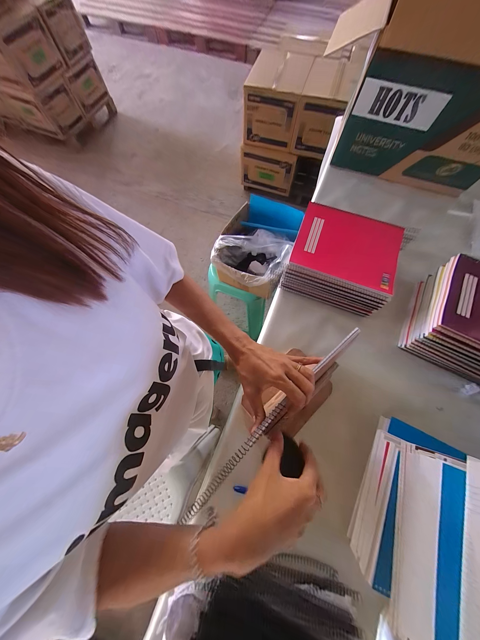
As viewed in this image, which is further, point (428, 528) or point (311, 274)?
point (311, 274)

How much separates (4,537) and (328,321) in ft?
1.893

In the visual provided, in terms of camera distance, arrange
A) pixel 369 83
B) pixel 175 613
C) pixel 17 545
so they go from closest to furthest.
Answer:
pixel 17 545 < pixel 175 613 < pixel 369 83

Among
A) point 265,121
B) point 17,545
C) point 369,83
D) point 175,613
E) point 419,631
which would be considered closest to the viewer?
point 17,545

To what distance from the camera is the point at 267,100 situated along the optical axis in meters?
1.008

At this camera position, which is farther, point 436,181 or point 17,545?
point 436,181

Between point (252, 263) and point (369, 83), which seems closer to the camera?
point (369, 83)

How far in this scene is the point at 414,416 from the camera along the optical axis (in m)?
0.467

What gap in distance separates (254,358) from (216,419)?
40.31 inches

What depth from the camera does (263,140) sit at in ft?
3.871

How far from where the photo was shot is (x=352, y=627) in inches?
14.30

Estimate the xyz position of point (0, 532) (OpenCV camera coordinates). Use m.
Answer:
(-0.162, 0.144, 0.138)

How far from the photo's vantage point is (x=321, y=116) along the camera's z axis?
990 mm

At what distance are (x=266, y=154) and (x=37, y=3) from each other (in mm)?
1514

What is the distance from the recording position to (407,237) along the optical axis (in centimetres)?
51.3

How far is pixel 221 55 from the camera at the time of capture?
5.707ft

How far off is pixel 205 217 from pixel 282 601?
5.595 ft

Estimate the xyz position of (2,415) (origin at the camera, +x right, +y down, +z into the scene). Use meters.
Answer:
(-0.154, 0.062, 0.132)

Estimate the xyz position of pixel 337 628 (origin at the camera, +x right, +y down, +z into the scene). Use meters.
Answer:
(0.173, 0.547, 0.362)

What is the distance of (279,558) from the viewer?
399mm

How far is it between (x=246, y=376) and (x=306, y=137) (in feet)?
4.424

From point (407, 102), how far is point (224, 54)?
2.179 metres

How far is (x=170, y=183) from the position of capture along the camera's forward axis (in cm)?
165.8
